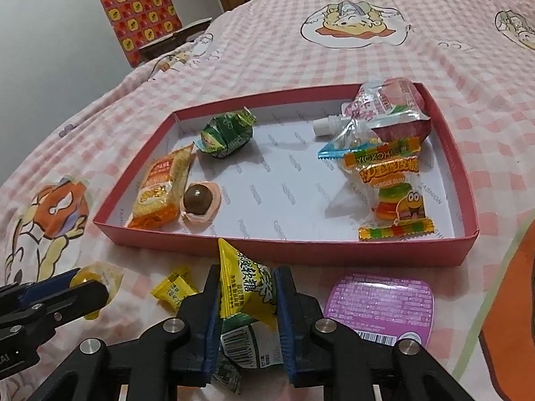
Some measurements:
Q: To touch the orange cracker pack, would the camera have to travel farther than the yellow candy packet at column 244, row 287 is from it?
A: yes
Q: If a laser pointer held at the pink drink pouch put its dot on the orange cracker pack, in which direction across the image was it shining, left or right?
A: left
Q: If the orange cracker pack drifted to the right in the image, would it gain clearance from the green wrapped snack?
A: no
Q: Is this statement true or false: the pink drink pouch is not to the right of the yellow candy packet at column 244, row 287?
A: false
